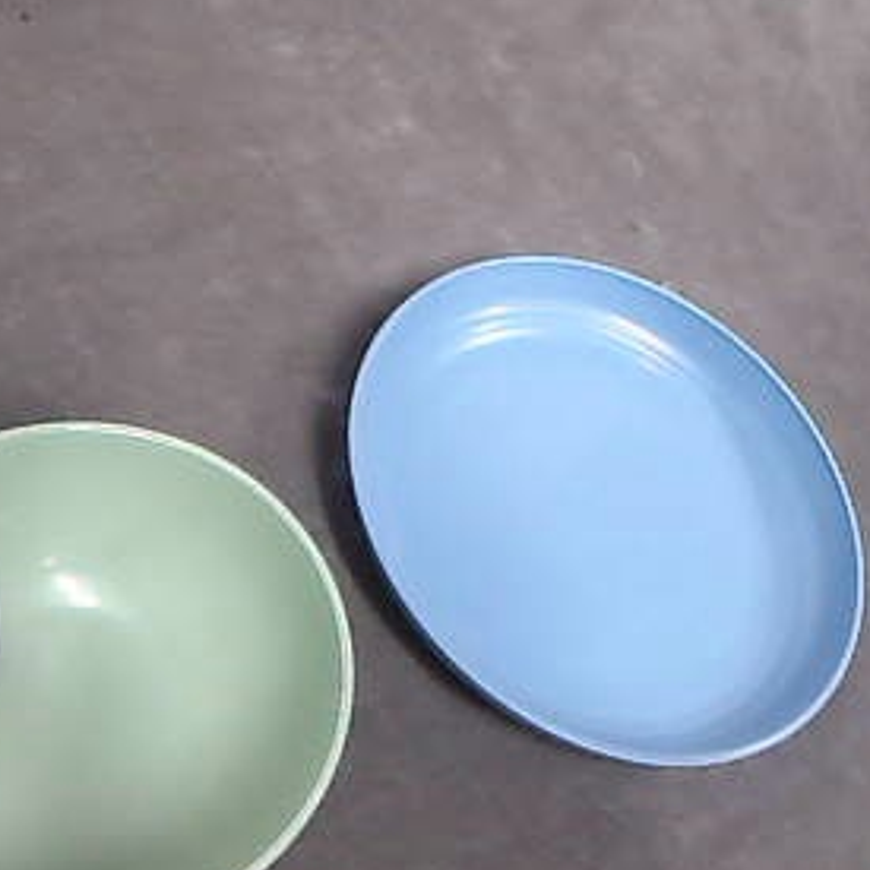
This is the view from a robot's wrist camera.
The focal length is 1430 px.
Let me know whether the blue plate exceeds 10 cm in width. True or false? True.
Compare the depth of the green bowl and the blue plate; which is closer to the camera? green bowl
